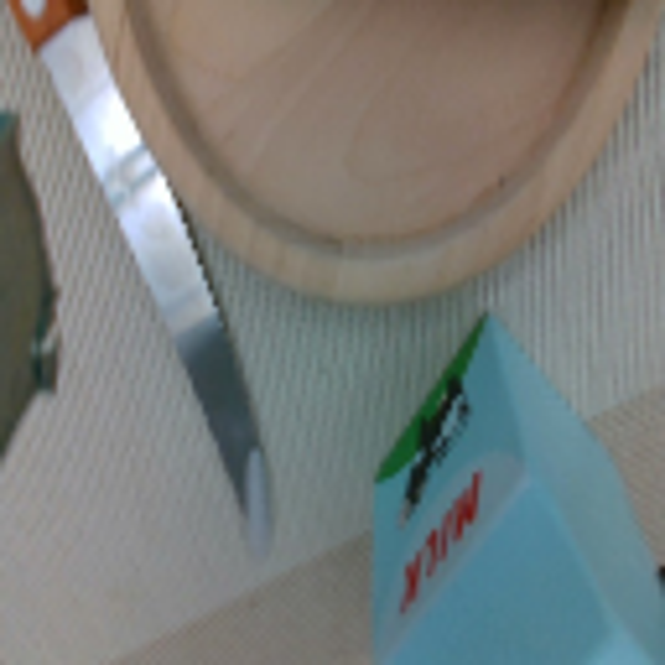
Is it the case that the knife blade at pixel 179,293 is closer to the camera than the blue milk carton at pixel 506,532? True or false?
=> false
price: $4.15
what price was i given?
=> $4.15
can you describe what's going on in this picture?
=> a round wooden board or plate with a raised rim sits at the top, with a serrated knife lying beside it on a pale textured surface. a light blue milk carton is at the bottom right, and part of a dull greenish object pokes in at the left edge. the picture is fairly blurry.
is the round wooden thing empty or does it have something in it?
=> empty, from what's visible
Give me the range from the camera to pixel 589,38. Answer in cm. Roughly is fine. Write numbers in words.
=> fourteen centimetres
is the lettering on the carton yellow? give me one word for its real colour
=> red
